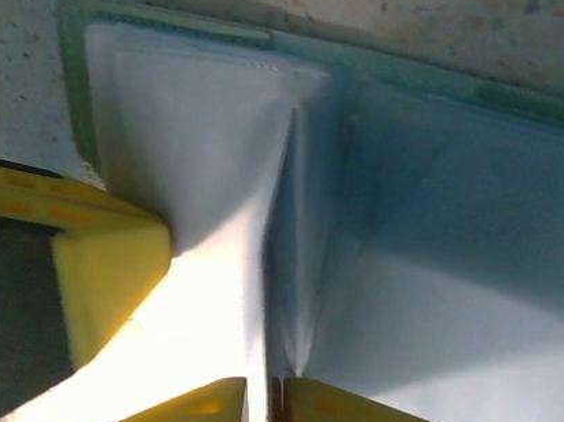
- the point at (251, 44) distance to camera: 121 mm.
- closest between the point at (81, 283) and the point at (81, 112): The point at (81, 283).
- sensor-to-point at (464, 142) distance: 104 mm.
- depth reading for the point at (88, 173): 170 mm.
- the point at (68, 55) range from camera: 155 mm.
